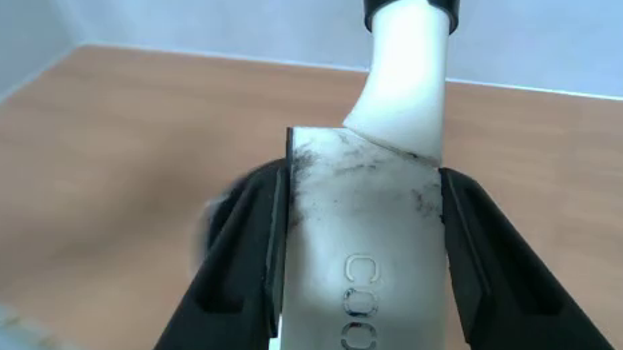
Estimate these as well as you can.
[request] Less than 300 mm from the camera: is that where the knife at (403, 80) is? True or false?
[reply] True.
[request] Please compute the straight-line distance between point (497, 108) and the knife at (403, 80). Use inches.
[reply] Approx. 22.7 in.
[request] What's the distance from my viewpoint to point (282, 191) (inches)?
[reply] Approx. 4.6 in.
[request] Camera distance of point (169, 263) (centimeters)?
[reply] Approx. 57.1 cm.
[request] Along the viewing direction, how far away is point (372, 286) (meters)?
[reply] Approx. 0.112 m.
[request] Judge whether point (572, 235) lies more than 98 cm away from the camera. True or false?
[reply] False.
